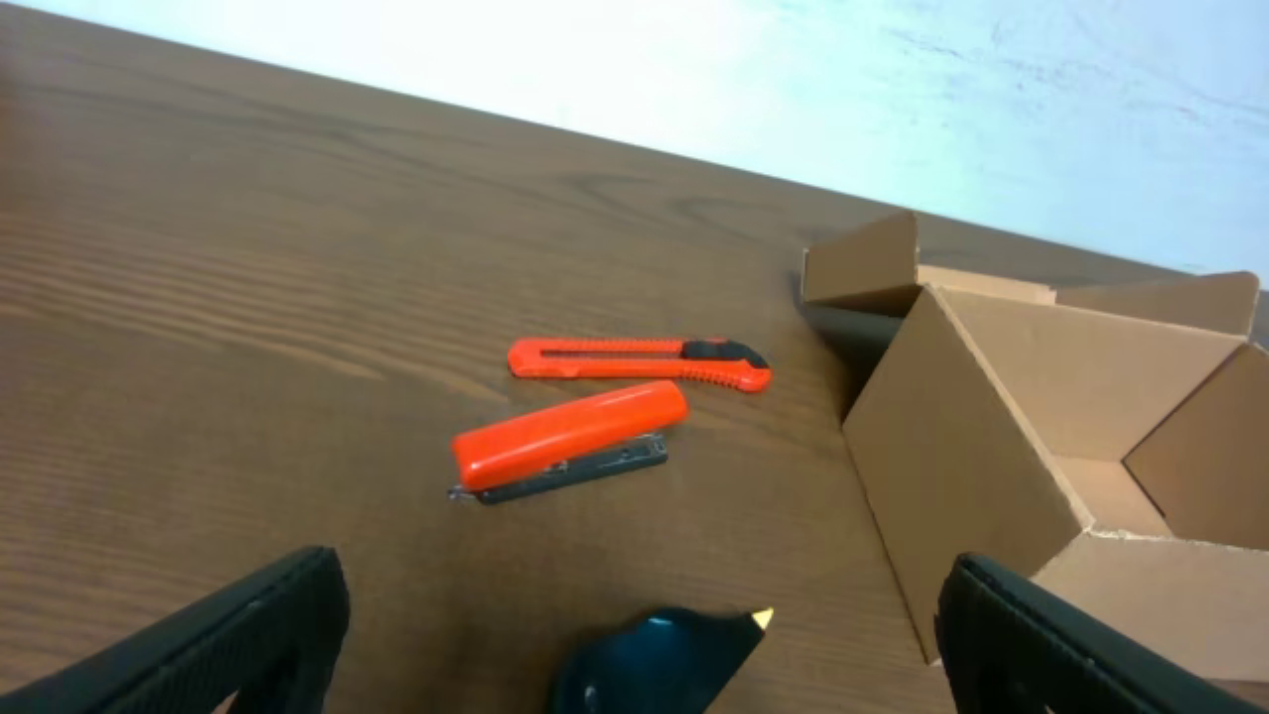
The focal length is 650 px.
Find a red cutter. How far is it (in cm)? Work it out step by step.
Position in the image: (710, 359)
Opposite edges: (510, 350), (767, 368)
Size in the image = √((767 - 510)² + (368 - 350)²) = 258 px
Actual size ≈ 14.4 cm
Depth = focal length × actual size / size in the image = 650 × 14.4 / 258 = 36.3 cm
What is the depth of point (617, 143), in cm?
58.6
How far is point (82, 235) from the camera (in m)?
0.343
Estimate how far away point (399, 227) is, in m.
0.414
